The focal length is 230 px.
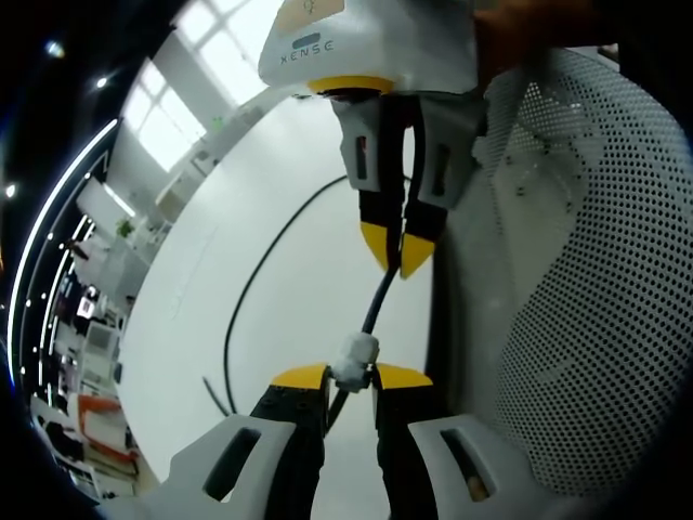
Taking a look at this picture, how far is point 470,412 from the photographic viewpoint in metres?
0.156

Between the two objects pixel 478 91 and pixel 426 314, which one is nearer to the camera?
pixel 478 91

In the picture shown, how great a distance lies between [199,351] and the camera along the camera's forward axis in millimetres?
336

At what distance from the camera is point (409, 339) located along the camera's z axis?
0.218 meters

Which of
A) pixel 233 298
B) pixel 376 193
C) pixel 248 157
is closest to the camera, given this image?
pixel 376 193

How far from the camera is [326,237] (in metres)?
0.349

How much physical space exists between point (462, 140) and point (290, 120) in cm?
110.3

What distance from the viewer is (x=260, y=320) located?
0.314 metres

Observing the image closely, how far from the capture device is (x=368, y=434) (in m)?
0.178

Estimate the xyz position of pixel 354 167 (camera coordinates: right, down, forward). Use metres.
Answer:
(0.003, -0.057, 0.130)

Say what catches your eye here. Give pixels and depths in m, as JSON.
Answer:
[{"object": "gland", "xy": [356, 356], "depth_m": 0.107}]

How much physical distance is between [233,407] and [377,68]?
37.3cm

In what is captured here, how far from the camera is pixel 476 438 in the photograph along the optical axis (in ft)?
0.148

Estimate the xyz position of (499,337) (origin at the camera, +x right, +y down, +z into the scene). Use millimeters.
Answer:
(143, 72, 178)

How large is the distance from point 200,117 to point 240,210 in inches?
112.68

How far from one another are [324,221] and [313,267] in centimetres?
8.8

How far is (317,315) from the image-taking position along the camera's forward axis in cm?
27.9

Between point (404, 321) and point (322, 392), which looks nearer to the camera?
point (322, 392)
